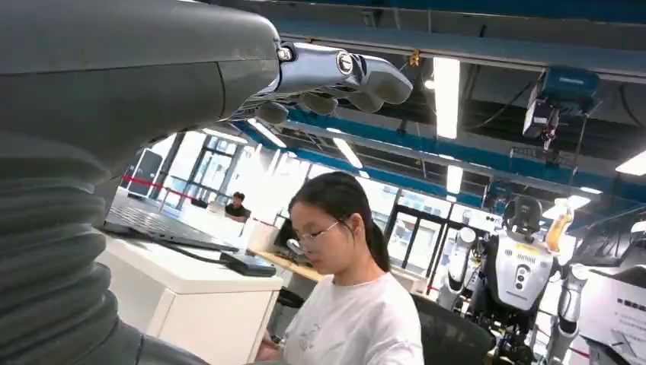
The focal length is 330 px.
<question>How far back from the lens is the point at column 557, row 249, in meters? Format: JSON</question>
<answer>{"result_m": 2.087}</answer>
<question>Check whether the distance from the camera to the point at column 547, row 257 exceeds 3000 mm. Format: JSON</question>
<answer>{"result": false}</answer>
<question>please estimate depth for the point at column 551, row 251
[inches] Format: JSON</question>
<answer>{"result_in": 82.4}</answer>
